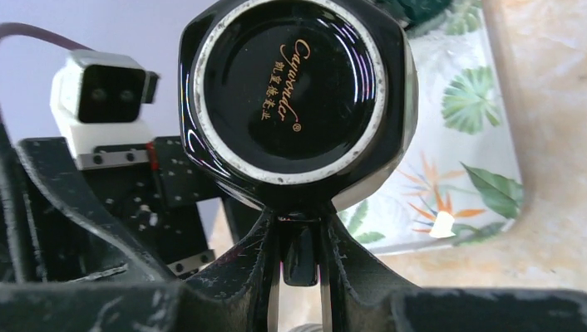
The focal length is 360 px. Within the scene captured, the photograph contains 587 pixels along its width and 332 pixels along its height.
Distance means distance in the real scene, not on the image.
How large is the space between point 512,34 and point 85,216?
15.08 inches

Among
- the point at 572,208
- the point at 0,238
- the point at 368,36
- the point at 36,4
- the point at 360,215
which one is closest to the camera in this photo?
the point at 368,36

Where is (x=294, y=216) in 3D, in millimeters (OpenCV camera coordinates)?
(0, 15, 105)

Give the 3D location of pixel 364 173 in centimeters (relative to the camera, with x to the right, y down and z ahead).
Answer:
(1.8, 0.2, 8.8)

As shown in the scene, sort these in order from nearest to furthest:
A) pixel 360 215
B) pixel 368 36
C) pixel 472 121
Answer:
pixel 368 36 < pixel 472 121 < pixel 360 215

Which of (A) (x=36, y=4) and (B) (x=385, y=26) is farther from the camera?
(A) (x=36, y=4)

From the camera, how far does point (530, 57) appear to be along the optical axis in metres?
0.32

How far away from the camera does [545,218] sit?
0.28 meters

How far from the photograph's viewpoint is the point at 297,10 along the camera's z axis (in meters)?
0.09

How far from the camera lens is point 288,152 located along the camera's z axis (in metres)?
0.09

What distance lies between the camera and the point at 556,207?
0.28 metres

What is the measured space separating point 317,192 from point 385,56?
36 millimetres

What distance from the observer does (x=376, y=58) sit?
0.08 m

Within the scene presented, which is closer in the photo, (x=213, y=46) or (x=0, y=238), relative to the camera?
(x=213, y=46)

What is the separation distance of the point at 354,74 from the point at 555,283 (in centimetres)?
28.6

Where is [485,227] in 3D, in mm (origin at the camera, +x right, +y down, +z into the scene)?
(173, 56, 312)

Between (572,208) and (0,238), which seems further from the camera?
(572,208)

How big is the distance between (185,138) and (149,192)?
0.552 ft

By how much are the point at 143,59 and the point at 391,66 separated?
0.65 m

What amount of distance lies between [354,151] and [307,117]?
0.01 meters

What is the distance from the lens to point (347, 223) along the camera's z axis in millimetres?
439

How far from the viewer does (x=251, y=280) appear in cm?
7.8

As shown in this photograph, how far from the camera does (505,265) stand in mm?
297
